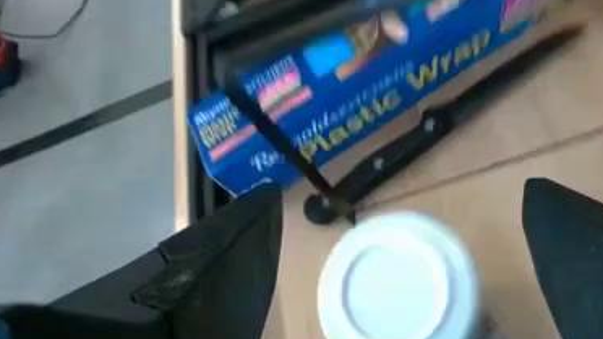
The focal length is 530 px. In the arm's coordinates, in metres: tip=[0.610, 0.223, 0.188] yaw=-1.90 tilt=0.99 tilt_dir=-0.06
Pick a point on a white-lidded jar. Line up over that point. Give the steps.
White-lidded jar: at (399, 274)
Going straight down, the gripper lands at: (452, 257)
Offset right in the picture: about -0.015 m
Offset up in the picture: about -0.003 m
Picture right, in the arm's axes = (cos(yaw), sin(yaw)) = (cos(-1.90), sin(-1.90)) = (-0.323, -0.946)
Picture up, in the arm's axes = (-sin(yaw), cos(yaw)) = (0.946, -0.323)
Move = offset right * picture right + offset up * picture up = -0.015 * (-0.323, -0.946) + (-0.003) * (0.946, -0.323) = (0.002, 0.015) m
New position = tip + move = (0.610, 0.223) + (0.002, 0.015) = (0.612, 0.238) m
Distance to move = sqrt(0.002^2 + 0.015^2) = 0.015 m
Lined up already (within 0.02 m)? 0.015 < 0.02, so yes
